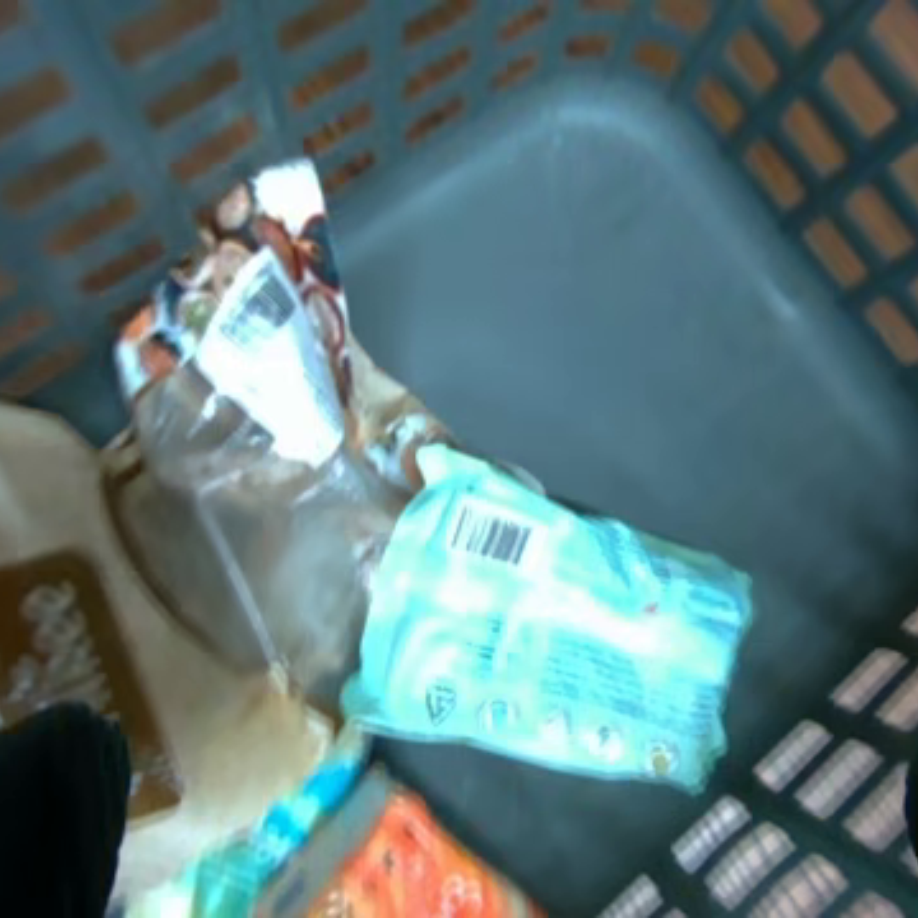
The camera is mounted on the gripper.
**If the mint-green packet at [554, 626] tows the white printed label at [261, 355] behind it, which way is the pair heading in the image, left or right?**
right

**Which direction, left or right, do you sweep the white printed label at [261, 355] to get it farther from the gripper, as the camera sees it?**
left

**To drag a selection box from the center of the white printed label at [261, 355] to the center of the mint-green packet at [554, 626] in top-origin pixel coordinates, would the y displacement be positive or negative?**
positive

